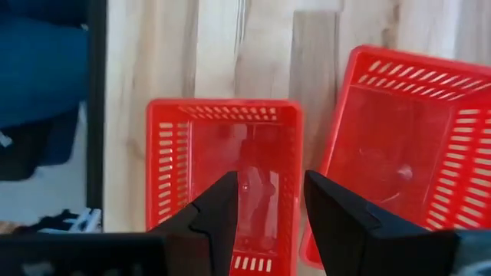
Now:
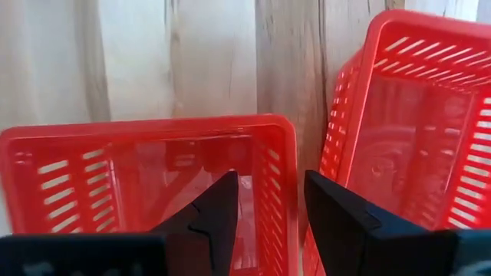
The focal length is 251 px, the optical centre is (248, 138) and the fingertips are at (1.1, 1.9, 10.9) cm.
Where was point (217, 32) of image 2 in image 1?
[266, 57]
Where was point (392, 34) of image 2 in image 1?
[367, 61]
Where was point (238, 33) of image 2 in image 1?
[279, 58]
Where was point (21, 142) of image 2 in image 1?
[155, 108]
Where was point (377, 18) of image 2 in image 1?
[352, 49]
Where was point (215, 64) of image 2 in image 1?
[262, 77]
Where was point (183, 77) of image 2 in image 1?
[241, 84]
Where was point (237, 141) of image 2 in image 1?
[268, 127]
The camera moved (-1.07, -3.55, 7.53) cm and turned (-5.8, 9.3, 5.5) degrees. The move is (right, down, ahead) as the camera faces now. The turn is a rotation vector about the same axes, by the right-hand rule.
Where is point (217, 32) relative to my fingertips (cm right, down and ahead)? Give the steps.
In image 1: (266, 57)
Lens distortion: small
Corrected for the turn = (266, 57) rotated by (5.8, -9.3, -5.5) degrees = (216, 28)
Disparity in y = 28 - 32 = -4 px, too small to triangulate
Estimated depth ≈ 14.6 cm
Right of the camera = (x - centre x) · depth / focal length = (217 - 248) · 14.6 / 251 = -1.8 cm
Down from the camera = (y - centre y) · depth / focal length = (32 - 138) · 14.6 / 251 = -6.2 cm
Offset = (right, down, depth) - fingertips = (-1.8, -6.2, 14.6) - (1.1, 1.9, 10.9) = (-2.9, -8.1, 3.7) cm
Is that point where the fingertips would close? no
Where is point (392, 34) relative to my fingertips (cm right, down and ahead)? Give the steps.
In image 1: (367, 61)
Lens distortion: small
Corrected for the turn = (367, 61) rotated by (5.8, -9.3, -5.5) degrees = (315, 29)
Disparity in x = 315 - 392 = -77 px
Pixels from centre = 315 - 248 = 67 px
Depth = (focal length · move right - pixels from centre · move ahead) / disparity = (251 · (-1.07) - 67 · 7.53) / (-77) = (-268.57 - 504.51) / (-77) = -773.08 / (-77) = 10.0 cm
Right of the camera = (x - centre x) · depth / focal length = (392 - 248) · 10.0 / 251 = 5.7 cm
Down from the camera = (y - centre y) · depth / focal length = (34 - 138) · 10.0 / 251 = -4.1 cm
Offset = (right, down, depth) - fingertips = (5.7, -4.1, 10.0) - (1.1, 1.9, 10.9) = (4.6, -6.0, -0.9) cm
Is that point where the fingertips would close? no
